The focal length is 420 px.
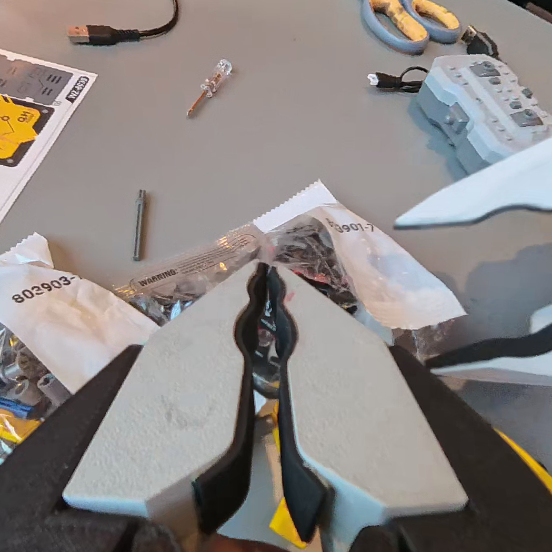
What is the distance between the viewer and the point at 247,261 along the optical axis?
185 millimetres

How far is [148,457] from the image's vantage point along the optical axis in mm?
68

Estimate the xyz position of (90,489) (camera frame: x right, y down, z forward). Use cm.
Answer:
(-2.9, 3.4, 6.3)

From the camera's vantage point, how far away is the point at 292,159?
0.270 metres

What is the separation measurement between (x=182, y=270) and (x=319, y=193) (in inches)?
3.31

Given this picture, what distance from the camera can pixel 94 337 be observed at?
0.152 metres

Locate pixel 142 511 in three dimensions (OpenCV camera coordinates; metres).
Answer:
(-0.020, 0.036, 0.060)

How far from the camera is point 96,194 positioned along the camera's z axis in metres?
0.227

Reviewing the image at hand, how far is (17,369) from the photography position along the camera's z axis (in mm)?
146

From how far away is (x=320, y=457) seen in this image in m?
0.069

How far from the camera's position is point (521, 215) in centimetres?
27.9

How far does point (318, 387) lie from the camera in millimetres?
83

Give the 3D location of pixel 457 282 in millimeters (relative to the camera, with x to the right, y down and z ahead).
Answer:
(100, 5, 238)

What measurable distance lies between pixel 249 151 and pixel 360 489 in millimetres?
231
